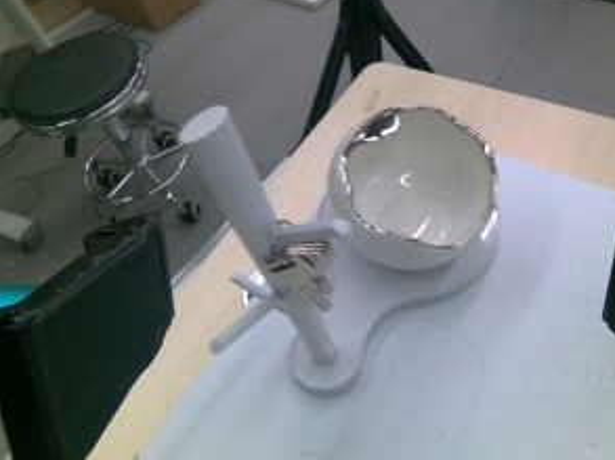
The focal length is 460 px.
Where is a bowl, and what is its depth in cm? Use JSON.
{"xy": [412, 181], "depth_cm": 39.3}
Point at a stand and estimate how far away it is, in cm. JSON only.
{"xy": [366, 24], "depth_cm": 126.4}
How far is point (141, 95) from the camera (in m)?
1.586
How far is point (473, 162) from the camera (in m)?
0.373
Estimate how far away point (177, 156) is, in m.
1.412
